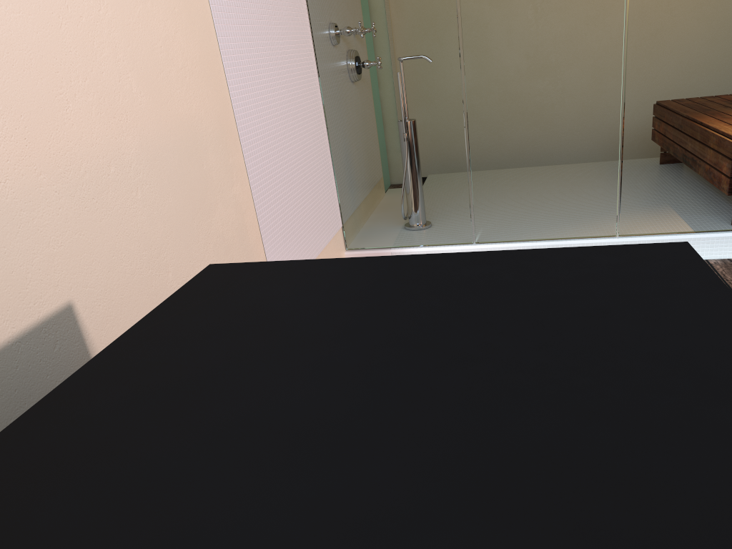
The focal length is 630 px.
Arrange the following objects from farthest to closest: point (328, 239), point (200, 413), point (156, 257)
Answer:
point (328, 239) > point (156, 257) > point (200, 413)

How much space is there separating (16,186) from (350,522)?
96cm

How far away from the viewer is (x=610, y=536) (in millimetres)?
445

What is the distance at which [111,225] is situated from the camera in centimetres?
139

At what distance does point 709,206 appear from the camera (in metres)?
2.90

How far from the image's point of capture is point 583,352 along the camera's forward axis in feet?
2.26

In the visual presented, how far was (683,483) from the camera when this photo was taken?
1.59ft

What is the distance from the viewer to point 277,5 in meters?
2.51

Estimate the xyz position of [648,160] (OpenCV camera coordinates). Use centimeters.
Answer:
(128, -63, 287)

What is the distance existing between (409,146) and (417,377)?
2513 millimetres

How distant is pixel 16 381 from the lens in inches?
43.6

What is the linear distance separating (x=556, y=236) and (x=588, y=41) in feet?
2.91

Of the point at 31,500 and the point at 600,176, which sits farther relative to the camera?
the point at 600,176

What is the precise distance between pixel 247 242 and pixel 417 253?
132 centimetres

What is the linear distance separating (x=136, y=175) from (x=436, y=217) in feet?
6.26

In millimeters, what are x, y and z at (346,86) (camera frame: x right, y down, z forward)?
(-93, -1005, 2990)

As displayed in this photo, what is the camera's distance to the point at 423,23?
2.82 m

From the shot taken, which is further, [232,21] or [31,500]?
[232,21]

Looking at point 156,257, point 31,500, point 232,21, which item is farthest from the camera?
point 232,21

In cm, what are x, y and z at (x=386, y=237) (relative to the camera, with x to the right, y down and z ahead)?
(11, -32, 327)

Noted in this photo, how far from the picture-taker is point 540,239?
123 inches

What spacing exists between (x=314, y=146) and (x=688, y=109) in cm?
164

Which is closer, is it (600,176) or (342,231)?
(600,176)
